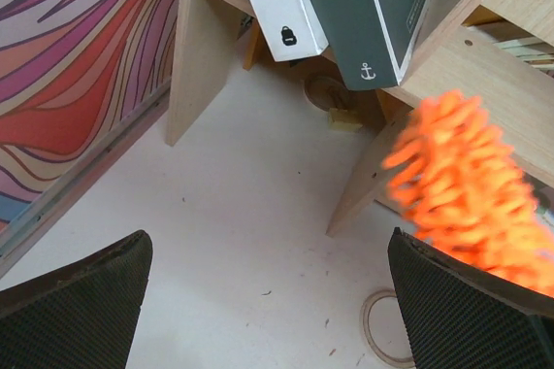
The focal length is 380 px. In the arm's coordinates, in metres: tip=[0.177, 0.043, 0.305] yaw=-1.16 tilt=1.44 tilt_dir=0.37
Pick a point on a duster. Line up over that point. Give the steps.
Duster: pixel (468, 203)
Going straight down, the gripper lands at: (187, 357)
Error right in the picture ≈ 0.115 m
Error up in the picture ≈ 0.041 m
Picture right, in the arm's axes = (cos(yaw), sin(yaw)) = (cos(-1.16), sin(-1.16)) = (0.399, -0.917)
Picture up, in the arm's axes = (-sin(yaw), cos(yaw)) = (0.917, 0.399)
Move = error right × picture right + error up × picture up = 0.115 × (0.399, -0.917) + 0.041 × (0.917, 0.399) = (0.083, -0.089) m
Target = tip + move = (0.177, 0.043) + (0.083, -0.089) = (0.260, -0.046) m
Distance to move = √(0.083² + (-0.089)²) = 0.122 m
Lined up already (within 0.02 m)? 0.122 ≥ 0.02, so no
